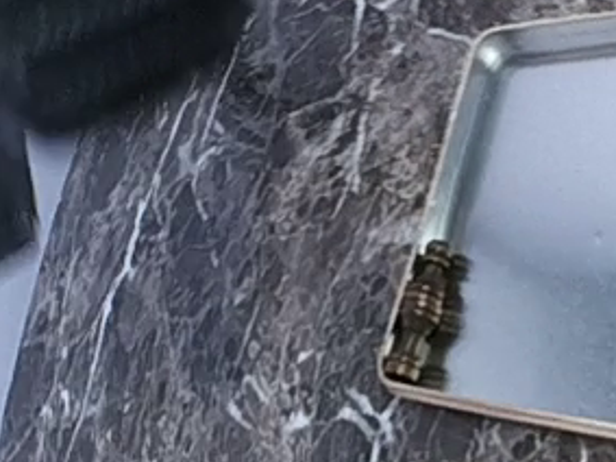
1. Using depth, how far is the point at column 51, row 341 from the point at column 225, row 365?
8.3 in
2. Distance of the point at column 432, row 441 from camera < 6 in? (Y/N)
N
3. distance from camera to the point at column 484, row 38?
13.0 in
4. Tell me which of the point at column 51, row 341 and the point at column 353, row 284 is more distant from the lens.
the point at column 51, row 341
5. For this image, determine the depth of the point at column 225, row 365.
14.8 in
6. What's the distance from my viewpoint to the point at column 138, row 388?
16.6 in
